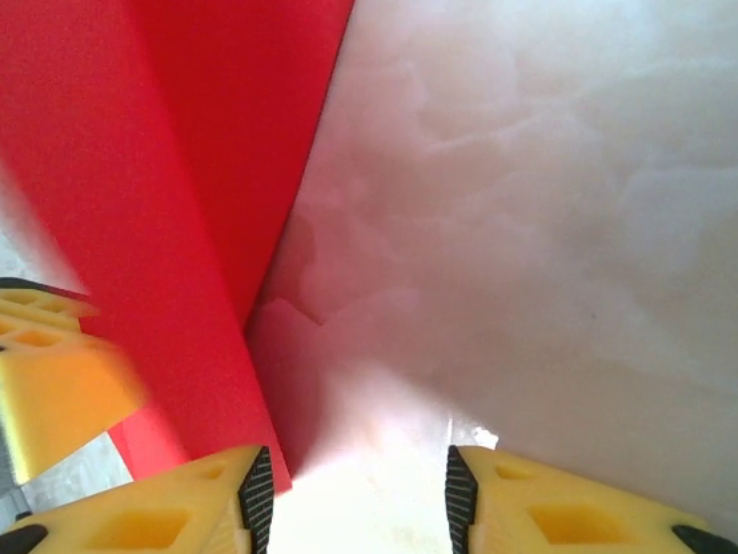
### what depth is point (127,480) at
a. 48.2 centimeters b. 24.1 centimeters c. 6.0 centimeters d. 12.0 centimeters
b

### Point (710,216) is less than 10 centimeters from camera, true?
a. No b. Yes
b

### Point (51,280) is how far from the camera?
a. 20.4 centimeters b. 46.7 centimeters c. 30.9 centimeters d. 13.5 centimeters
c

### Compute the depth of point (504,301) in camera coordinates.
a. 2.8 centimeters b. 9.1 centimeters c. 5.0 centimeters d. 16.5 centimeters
b

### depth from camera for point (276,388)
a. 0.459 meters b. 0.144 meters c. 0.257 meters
b

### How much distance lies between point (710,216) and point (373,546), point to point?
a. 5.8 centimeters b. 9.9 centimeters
b

